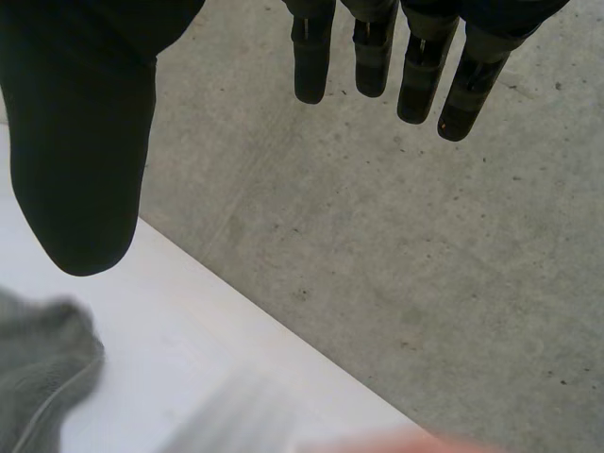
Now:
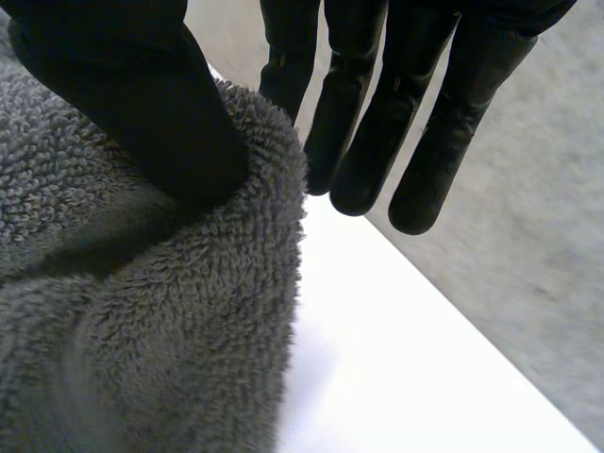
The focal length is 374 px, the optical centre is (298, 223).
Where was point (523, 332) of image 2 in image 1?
[399, 380]
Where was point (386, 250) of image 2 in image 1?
[282, 334]
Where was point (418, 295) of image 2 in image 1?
[315, 369]
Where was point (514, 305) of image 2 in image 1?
[389, 359]
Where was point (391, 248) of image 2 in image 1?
[286, 331]
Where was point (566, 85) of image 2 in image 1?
[388, 192]
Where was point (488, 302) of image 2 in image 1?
[370, 361]
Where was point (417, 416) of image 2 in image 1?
out of view
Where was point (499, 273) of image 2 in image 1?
[373, 335]
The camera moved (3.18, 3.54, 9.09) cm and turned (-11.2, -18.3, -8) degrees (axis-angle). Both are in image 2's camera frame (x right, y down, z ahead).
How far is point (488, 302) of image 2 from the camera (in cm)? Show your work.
Match in image 1: (370, 361)
Lens distortion: small
Without the rotation = (370, 361) rotated by (11.2, 18.3, 8) degrees = (481, 310)
Parallax in y = 310 - 302 = 8 px, too small to triangulate
Depth ≈ 55.4 cm
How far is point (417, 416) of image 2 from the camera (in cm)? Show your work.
Match in image 1: out of view, so can't triangulate
Depth ≈ 36.2 cm
